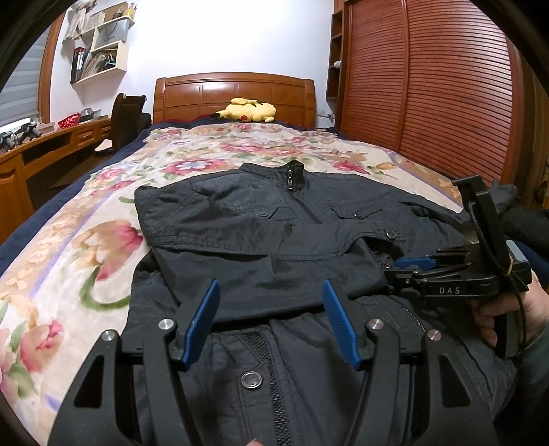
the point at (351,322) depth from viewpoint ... 8 centimetres
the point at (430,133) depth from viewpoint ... 77 centimetres
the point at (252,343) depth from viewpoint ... 15 centimetres
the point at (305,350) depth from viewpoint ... 13 centimetres
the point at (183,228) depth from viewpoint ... 22 centimetres
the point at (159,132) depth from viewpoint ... 123 centimetres
